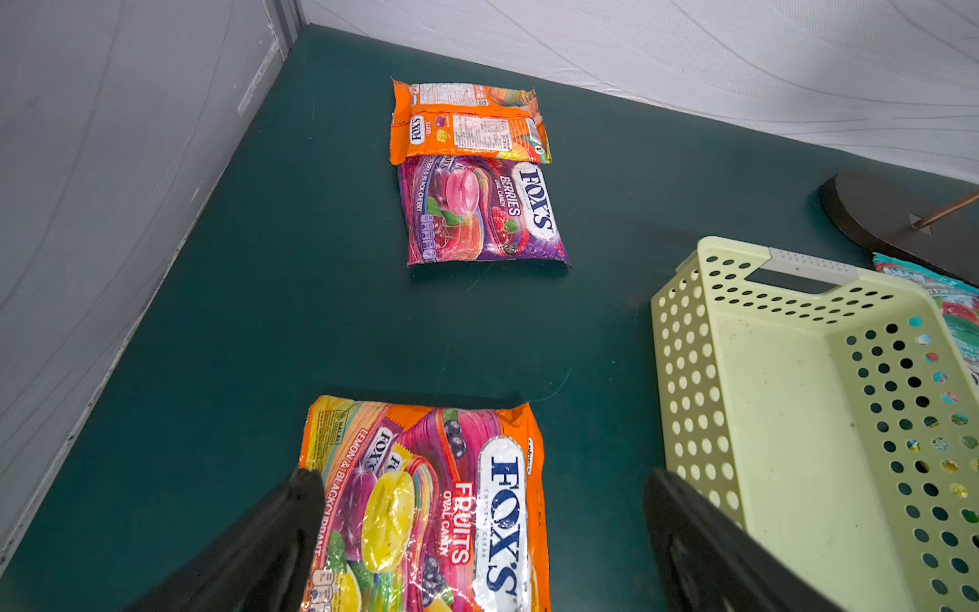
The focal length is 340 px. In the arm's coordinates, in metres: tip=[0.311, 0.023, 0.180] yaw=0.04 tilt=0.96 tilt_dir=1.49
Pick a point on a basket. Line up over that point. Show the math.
Basket: pixel (821, 417)
Where the gripper would land: (449, 488)
Error right in the image ≈ 0.327 m
Error up in the image ≈ 0.049 m
Image right, in the arm's axes = (cos(yaw), sin(yaw)) = (cos(0.04), sin(0.04)) = (0.999, 0.040)
Image up, in the arm's axes = (-sin(yaw), cos(yaw)) = (-0.040, 0.999)
Move = error right * image right + error up * image up = 0.327 * (0.999, 0.040) + 0.049 * (-0.040, 0.999) = (0.325, 0.062) m
Target = tip + move = (0.311, 0.023) + (0.325, 0.062) = (0.636, 0.085) m
Distance to move = sqrt(0.325^2 + 0.062^2) = 0.331 m
Already lined up (within 0.02 m)? 0.331 >= 0.02, so no
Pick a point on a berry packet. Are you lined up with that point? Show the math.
Berry packet: pixel (474, 202)
Where the gripper would land: (449, 488)
Error right in the image ≈ 0.014 m
Error up in the image ≈ 0.220 m
Image right, in the arm's axes = (cos(yaw), sin(yaw)) = (cos(0.04), sin(0.04)) = (0.999, 0.040)
Image up, in the arm's axes = (-sin(yaw), cos(yaw)) = (-0.040, 0.999)
Move = error right * image right + error up * image up = 0.014 * (0.999, 0.040) + 0.220 * (-0.040, 0.999) = (0.005, 0.220) m
Target = tip + move = (0.311, 0.023) + (0.005, 0.220) = (0.316, 0.243) m
Distance to move = sqrt(0.005^2 + 0.220^2) = 0.220 m
Lined up (within 0.02 m)? 0.220 >= 0.02, so no
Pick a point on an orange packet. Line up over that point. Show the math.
Orange packet: pixel (450, 118)
Where the gripper would land: (449, 488)
Error right in the image ≈ -0.012 m
Error up in the image ≈ 0.321 m
Image right, in the arm's axes = (cos(yaw), sin(yaw)) = (cos(0.04), sin(0.04)) = (0.999, 0.040)
Image up, in the arm's axes = (-sin(yaw), cos(yaw)) = (-0.040, 0.999)
Move = error right * image right + error up * image up = -0.012 * (0.999, 0.040) + 0.321 * (-0.040, 0.999) = (-0.025, 0.320) m
Target = tip + move = (0.311, 0.023) + (-0.025, 0.320) = (0.286, 0.343) m
Distance to move = sqrt((-0.025)^2 + 0.320^2) = 0.321 m
Already lined up (within 0.02 m)? 0.321 >= 0.02, so no
